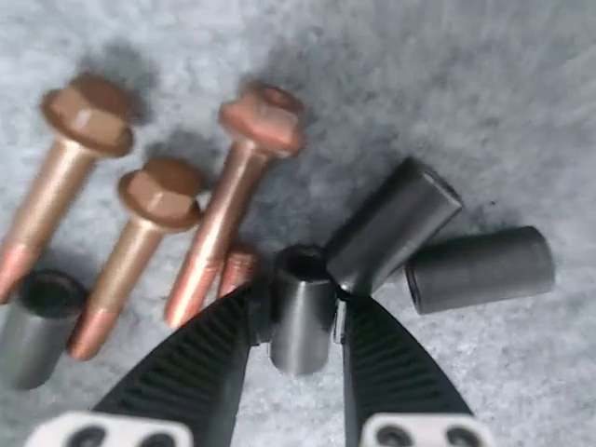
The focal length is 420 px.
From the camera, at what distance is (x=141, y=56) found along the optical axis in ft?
0.31

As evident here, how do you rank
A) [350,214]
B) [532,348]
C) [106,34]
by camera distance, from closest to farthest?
[106,34], [350,214], [532,348]

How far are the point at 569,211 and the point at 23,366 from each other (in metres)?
0.16

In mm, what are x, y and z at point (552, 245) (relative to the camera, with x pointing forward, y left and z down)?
(120, -70, 6)

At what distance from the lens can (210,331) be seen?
3.97 inches

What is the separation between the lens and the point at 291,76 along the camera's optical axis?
9.7 centimetres

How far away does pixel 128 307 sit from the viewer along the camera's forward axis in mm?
128

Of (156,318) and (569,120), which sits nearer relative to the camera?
(569,120)

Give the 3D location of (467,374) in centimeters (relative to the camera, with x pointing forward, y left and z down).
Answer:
(14.5, -5.5, 5.2)

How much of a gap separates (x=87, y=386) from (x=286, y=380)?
6.8cm

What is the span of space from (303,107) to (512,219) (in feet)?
0.22

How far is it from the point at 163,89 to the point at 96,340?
0.07 metres

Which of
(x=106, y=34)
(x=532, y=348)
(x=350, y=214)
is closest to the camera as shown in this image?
(x=106, y=34)

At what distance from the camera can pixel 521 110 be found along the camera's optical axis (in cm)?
10.1

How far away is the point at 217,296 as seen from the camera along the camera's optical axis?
0.12m

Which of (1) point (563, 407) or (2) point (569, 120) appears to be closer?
(2) point (569, 120)

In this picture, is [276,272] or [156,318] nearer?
[276,272]

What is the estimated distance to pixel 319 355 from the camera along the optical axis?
0.380 feet

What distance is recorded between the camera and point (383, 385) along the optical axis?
0.09 meters

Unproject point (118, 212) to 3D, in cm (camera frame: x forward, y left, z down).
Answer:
(11.3, 5.0, -0.3)

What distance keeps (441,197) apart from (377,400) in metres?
0.05

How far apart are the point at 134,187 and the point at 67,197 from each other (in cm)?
2.0

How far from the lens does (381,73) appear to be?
0.10m
